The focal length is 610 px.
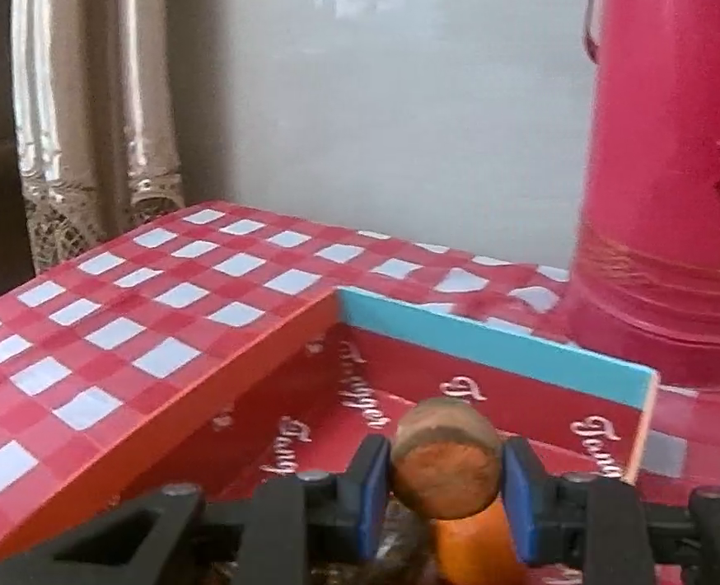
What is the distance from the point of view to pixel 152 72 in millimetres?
607

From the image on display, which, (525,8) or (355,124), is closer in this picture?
(525,8)

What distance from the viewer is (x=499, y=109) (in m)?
0.485

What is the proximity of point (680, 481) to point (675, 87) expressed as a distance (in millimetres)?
196

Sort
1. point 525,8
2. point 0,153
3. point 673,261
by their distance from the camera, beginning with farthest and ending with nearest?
point 0,153
point 525,8
point 673,261

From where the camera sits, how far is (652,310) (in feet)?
1.040

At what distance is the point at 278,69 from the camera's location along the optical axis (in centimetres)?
59.7

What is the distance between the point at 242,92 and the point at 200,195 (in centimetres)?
15.0

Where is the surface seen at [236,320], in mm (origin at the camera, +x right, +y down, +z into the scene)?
(-84, 18, 413)

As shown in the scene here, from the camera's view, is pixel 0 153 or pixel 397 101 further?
pixel 0 153

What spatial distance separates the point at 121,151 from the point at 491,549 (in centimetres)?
62.0

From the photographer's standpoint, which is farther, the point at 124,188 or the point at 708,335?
the point at 124,188

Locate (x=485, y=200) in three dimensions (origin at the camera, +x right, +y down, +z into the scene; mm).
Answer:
(108, -80, 522)

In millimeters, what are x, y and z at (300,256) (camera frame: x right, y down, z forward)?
(-49, -29, 501)

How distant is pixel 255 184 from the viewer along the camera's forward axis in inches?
26.32

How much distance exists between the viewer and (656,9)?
260 mm

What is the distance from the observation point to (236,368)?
0.265m

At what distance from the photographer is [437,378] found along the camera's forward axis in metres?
0.309

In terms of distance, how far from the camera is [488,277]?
0.456m

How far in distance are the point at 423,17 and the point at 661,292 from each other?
0.321 m

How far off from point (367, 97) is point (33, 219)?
414 mm

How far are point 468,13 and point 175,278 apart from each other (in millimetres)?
319

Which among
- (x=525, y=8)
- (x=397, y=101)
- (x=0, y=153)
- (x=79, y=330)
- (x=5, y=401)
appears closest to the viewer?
(x=5, y=401)
